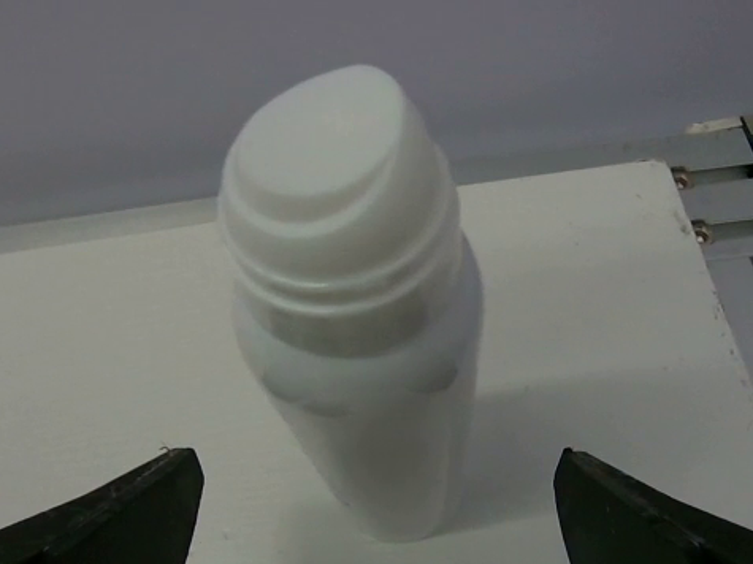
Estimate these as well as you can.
Scrolling through this picture from its upper end, which of the white roll-on bottle at (363, 347) or the metal rail at (725, 151) do you come across first?
=> the metal rail
When pixel columns are numbered from the right, which object has the smaller column index, the metal rail at (725, 151) or the white roll-on bottle at (363, 347)?
=> the metal rail
First claim: the white roll-on bottle at (363, 347) is not nearer the camera than the metal rail at (725, 151). Second claim: the metal rail at (725, 151) is not nearer the camera than the white roll-on bottle at (363, 347). Which is accurate, the first claim or the second claim?
=> the second claim
If the next step is grabbing the metal rail at (725, 151), which way, right or left in the camera image, should the gripper head?
=> right
Adding atmospheric haze in post, where far objects fade toward gray, which of the metal rail at (725, 151) or the white roll-on bottle at (363, 347) would keep more of its original color?
=> the white roll-on bottle
